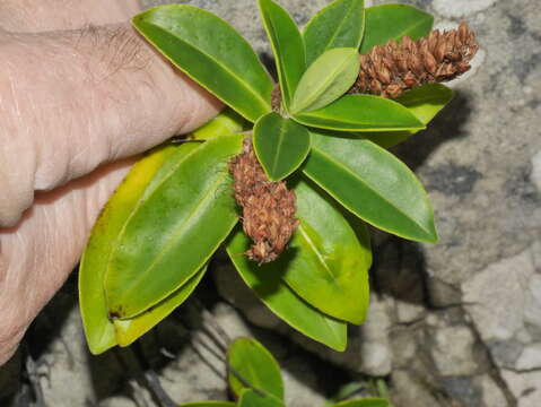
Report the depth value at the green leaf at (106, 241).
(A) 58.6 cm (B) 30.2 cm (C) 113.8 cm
(B)
